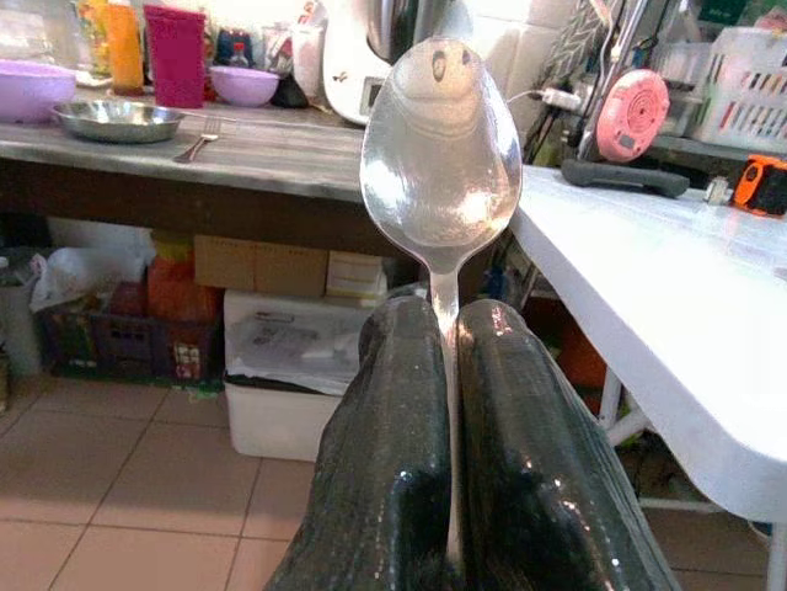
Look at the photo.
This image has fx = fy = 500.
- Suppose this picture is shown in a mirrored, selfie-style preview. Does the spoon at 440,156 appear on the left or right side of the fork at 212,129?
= left
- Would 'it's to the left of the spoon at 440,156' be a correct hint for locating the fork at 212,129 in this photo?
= yes
